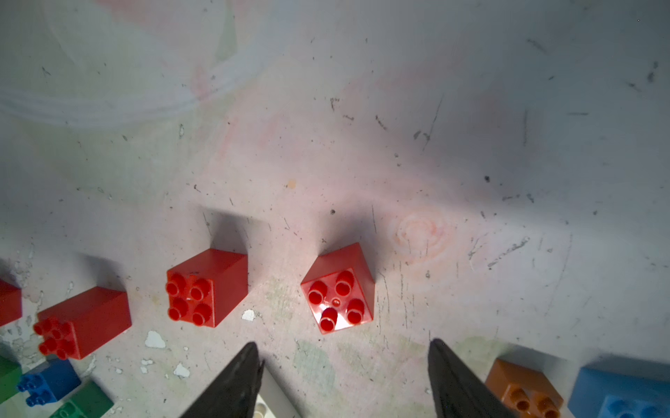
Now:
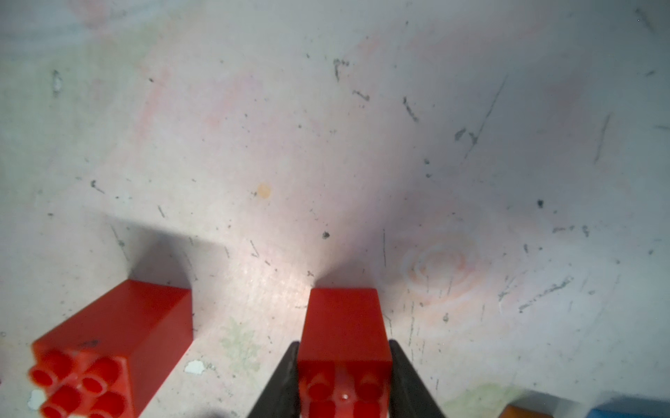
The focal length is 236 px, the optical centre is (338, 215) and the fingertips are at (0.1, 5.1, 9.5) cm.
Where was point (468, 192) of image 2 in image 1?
[429, 174]
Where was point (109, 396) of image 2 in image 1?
[202, 305]
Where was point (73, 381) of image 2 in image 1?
[185, 295]
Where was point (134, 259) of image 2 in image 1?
[214, 234]
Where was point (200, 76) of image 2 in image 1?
[254, 117]
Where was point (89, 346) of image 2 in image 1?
[194, 273]
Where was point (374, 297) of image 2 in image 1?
[358, 246]
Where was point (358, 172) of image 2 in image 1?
[350, 166]
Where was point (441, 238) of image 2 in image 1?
[414, 209]
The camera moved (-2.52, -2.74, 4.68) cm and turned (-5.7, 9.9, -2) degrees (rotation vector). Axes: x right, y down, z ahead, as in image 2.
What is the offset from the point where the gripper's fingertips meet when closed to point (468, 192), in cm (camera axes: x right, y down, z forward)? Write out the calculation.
In image 1: (429, 174)
Lens distortion: small
With the camera's turn undone = (429, 174) rotated by (5.7, -9.9, 2) degrees = (388, 154)
Parallax in x = 388 − 468 = -80 px
Pixels from centre = 388 − 338 = 50 px
Depth = (focal length × move right − pixels from centre × move ahead) / parallax = (236 × (-2.52) − 50 × 4.68) / (-80) = (-594.72 − 234) / (-80) = -828.72 / (-80) = 10.4 cm
Right of the camera = (x − centre x) × depth / focal length = (468 − 338) × 10.4 / 236 = 5.7 cm
Down from the camera = (y − centre y) × depth / focal length = (192 − 215) × 10.4 / 236 = -1.0 cm
Offset = (right, down, depth) − fingertips = (5.7, -1.0, 10.4) − (0.1, 5.1, 9.5) = (5.6, -6.1, 0.9) cm
Between the fingers? no
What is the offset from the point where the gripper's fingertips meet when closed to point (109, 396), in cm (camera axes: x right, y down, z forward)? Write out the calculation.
In image 1: (202, 305)
Lens distortion: small
With the camera's turn undone = (202, 305) rotated by (5.7, -9.9, 2) degrees = (144, 283)
Parallax in y = 283 − 396 = -113 px
Pixels from centre = 283 − 215 = 68 px
Depth = (focal length × move down − pixels from centre × move ahead) / parallax = (236 × (-2.74) − 68 × 4.68) / (-113) = (-646.64 − 318.24) / (-113) = -964.88 / (-113) = 8.5 cm
Right of the camera ≈ -8.3 cm
Down from the camera ≈ 6.1 cm
Offset = (right, down, depth) − fingertips = (-8.3, 6.1, 8.5) − (0.1, 5.1, 9.5) = (-8.4, 1.0, -1.0) cm
Between the fingers? no
